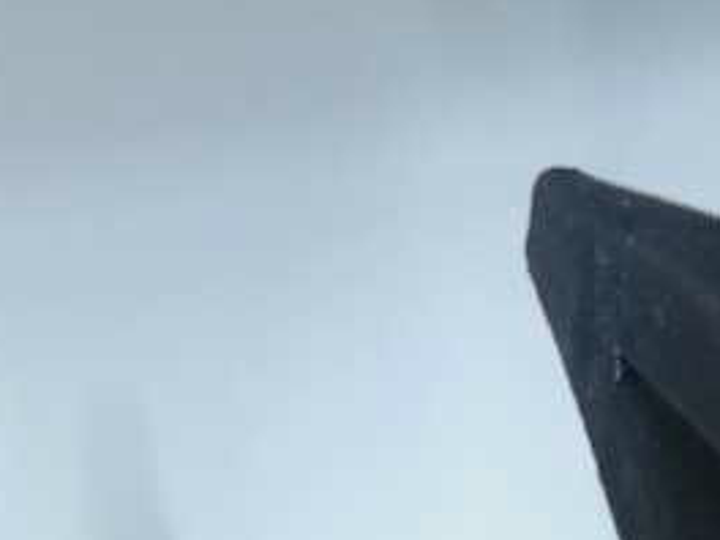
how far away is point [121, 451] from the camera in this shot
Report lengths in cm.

Close to 23.5 cm.

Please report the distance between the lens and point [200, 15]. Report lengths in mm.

Point [200, 15] sits about 231 mm away.

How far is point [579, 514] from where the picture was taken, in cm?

Point [579, 514] sits about 25.5 cm away.

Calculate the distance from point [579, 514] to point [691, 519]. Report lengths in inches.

About 5.0 in.

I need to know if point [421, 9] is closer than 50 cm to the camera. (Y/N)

Y.

